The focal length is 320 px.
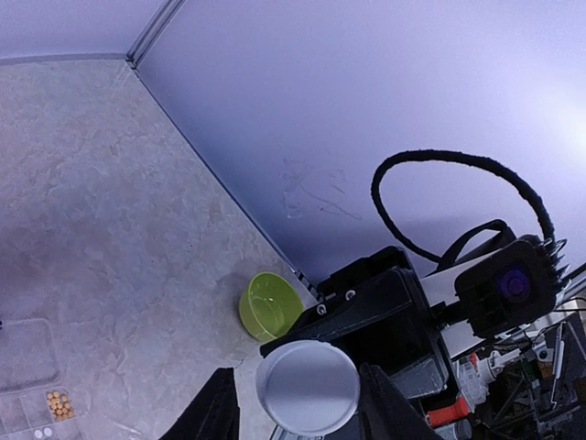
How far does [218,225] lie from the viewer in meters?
0.546

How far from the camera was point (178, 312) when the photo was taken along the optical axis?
0.392 metres

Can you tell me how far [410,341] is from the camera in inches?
6.06

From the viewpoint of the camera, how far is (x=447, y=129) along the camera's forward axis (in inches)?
20.58

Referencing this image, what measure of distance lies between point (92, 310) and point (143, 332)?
0.067 m

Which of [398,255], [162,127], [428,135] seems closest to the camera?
[398,255]

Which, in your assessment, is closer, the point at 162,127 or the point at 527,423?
the point at 162,127

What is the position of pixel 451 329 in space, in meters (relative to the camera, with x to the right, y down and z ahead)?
(0.092, 0.063, 0.166)

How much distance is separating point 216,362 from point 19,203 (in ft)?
1.053

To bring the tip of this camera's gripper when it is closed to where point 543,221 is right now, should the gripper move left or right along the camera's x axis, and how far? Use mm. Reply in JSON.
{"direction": "right", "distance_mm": 123}

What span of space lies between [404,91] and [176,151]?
1.413 ft

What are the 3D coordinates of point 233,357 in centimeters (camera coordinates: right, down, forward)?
(-8.3, 18.9, 41.6)

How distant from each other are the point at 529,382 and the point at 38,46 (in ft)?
14.590

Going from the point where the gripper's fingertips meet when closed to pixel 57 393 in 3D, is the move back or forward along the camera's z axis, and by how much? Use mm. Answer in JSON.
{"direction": "forward", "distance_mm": 127}

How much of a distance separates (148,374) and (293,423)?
30.7cm

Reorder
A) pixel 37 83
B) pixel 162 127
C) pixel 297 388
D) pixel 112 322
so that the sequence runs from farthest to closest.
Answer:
pixel 162 127 → pixel 37 83 → pixel 112 322 → pixel 297 388

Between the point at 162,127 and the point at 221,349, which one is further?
the point at 162,127

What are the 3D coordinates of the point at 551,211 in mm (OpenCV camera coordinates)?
(504, -18, 494)

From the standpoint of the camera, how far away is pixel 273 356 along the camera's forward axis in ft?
0.293

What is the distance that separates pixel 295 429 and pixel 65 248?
359 mm

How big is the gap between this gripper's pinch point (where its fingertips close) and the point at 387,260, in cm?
10.8

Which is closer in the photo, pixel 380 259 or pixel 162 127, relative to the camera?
pixel 380 259

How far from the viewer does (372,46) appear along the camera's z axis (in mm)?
515

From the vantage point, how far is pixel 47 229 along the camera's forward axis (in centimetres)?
30.5

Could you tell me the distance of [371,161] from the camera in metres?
0.593

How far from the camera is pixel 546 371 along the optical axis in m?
2.576

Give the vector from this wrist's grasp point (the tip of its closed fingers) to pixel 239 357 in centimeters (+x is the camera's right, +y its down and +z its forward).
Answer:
(-7.8, 14.0, 32.8)
